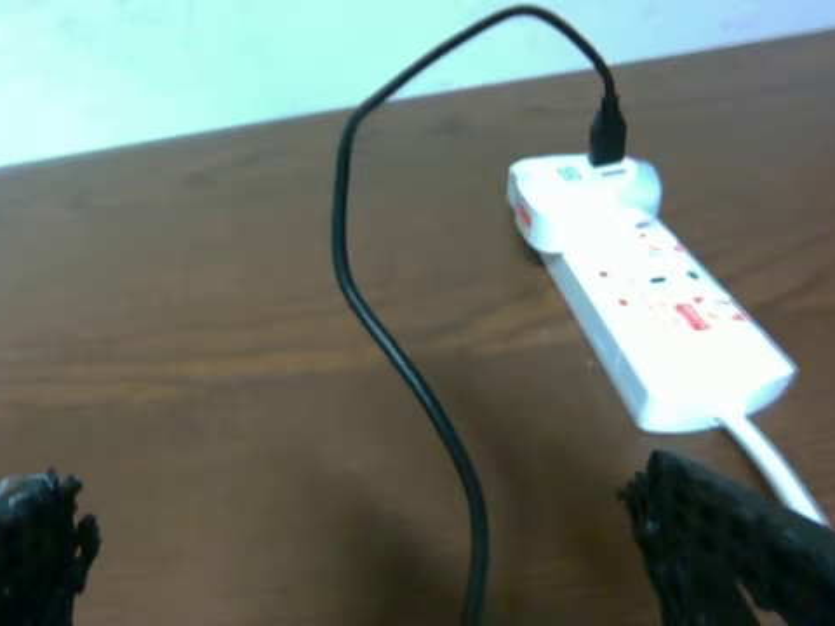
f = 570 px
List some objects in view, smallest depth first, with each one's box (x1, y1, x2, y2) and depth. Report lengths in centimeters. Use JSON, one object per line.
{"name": "white power strip", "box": [508, 155, 826, 523], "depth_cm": 23.0}
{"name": "black USB cable", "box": [332, 5, 626, 624], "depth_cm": 28.6}

